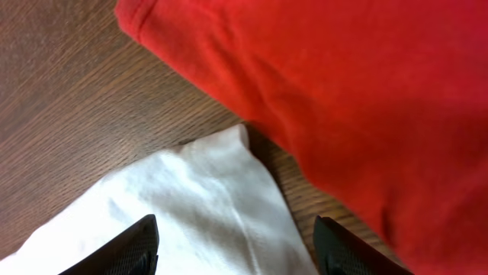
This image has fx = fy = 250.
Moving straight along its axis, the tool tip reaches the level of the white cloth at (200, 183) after 3 centimeters.
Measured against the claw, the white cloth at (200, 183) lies left.
